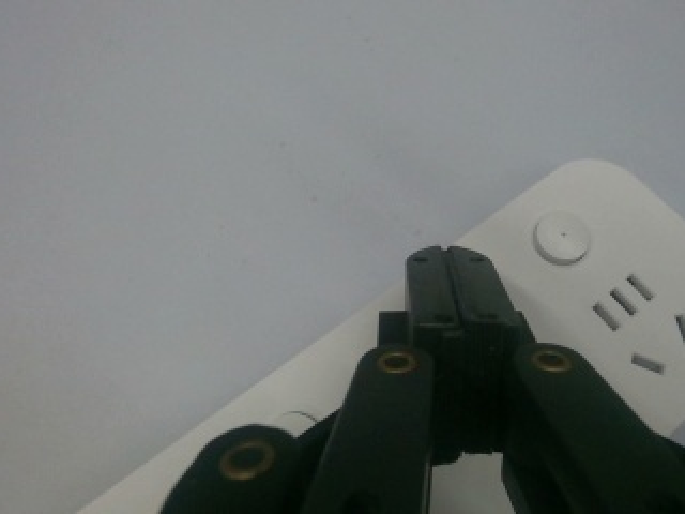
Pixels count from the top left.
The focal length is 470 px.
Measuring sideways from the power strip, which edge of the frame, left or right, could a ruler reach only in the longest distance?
Left.
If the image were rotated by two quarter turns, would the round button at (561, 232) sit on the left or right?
Left.
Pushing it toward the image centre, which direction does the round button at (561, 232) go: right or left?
Left.
